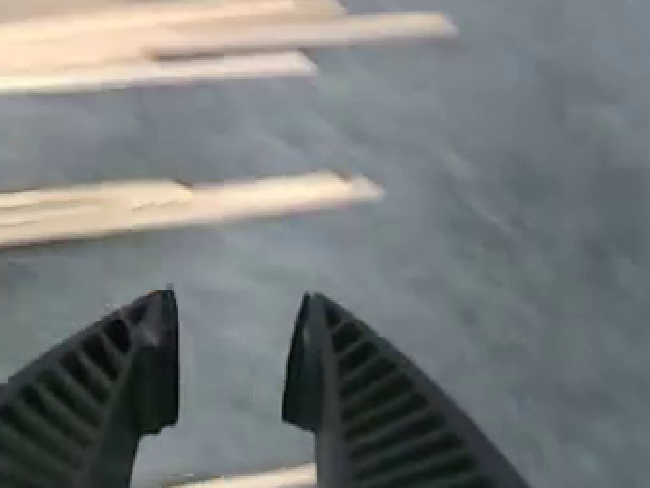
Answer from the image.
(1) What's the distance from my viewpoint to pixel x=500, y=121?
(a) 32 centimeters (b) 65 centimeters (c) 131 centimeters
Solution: a
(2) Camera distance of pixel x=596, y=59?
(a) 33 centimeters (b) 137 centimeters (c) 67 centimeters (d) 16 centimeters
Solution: a
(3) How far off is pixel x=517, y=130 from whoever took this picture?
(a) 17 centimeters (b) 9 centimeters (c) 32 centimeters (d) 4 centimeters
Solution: c
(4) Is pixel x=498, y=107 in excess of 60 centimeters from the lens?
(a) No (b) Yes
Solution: a
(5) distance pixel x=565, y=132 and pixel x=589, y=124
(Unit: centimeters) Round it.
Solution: 1 centimeter
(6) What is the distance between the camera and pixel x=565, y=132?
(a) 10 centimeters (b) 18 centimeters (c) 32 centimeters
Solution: c
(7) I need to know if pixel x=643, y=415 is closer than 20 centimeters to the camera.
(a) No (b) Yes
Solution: a
